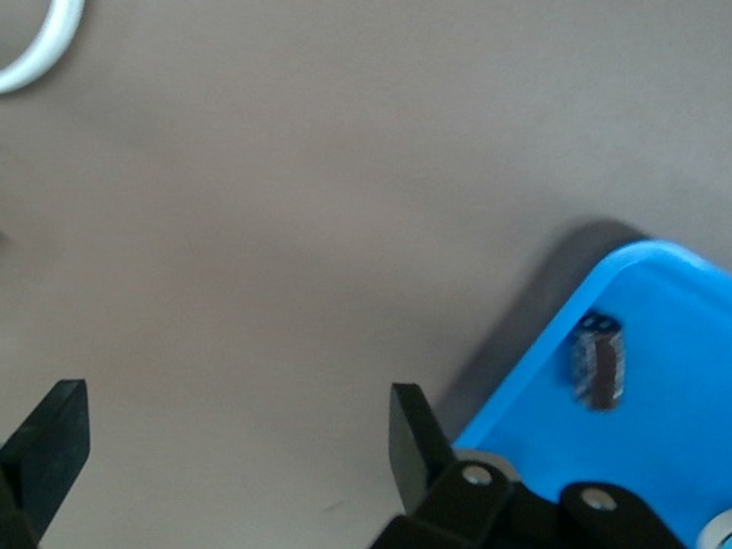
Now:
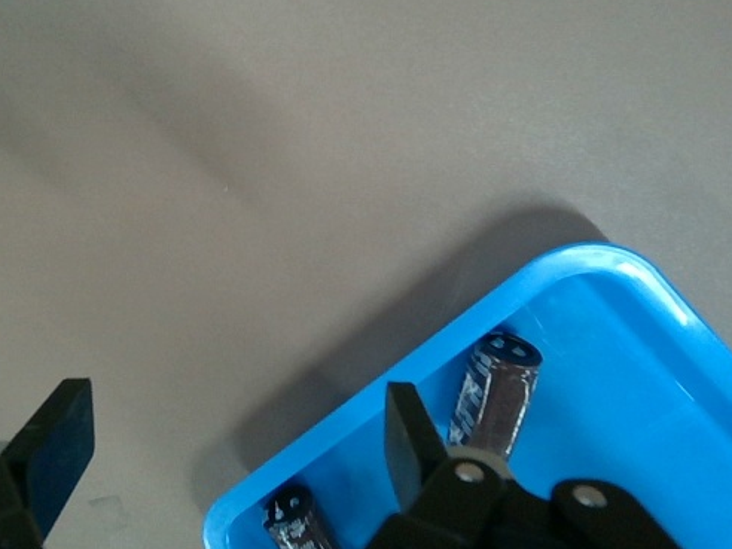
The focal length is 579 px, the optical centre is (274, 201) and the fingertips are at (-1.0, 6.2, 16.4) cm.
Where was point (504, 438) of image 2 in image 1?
[610, 387]
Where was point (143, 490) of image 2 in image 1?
[363, 492]
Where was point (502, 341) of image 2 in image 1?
[591, 320]
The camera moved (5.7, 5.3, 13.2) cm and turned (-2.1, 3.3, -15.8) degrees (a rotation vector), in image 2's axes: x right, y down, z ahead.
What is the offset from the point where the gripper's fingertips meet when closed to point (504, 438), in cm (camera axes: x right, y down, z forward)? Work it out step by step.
Same point in image 1: (610, 387)
Lens distortion: small
With the camera's turn undone = (610, 387) rotated by (2.1, -3.3, 15.8) degrees = (506, 435)
Shift in y = 435 − 438 = -3 px, too small to triangulate
Estimated depth ≈ 26.1 cm
Right of the camera ≈ 10.5 cm
Down from the camera ≈ 10.8 cm
From the fingertips = (right, down, depth) − fingertips = (10.5, 10.8, 26.1) − (-1.0, 6.2, 16.4) = (11.5, 4.6, 9.7) cm
Would closing now pinch that exact spot? no
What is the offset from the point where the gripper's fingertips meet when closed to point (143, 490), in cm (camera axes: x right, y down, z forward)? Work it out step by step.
Same point in image 1: (363, 492)
Lens distortion: small
With the camera's turn undone = (363, 492) rotated by (2.1, -3.3, 15.8) degrees = (251, 474)
Shift in x = 251 − 143 = 108 px
Pixels from centre = 251 − 274 = -23 px
Depth = (focal length × move right − pixels from centre × move ahead) ÷ shift = (579 × 5.7 − (-23) × 13.2) ÷ 108 = (3300.3 − (-303.6)) ÷ 108 = 3603.9 ÷ 108 = 33.4 cm
Right of the camera ≈ -7.6 cm
Down from the camera ≈ 16.9 cm
From the fingertips = (right, down, depth) − fingertips = (-7.6, 16.9, 33.4) − (-1.0, 6.2, 16.4) = (-6.6, 10.7, 17.0) cm
Would closing now pinch that exact spot? no
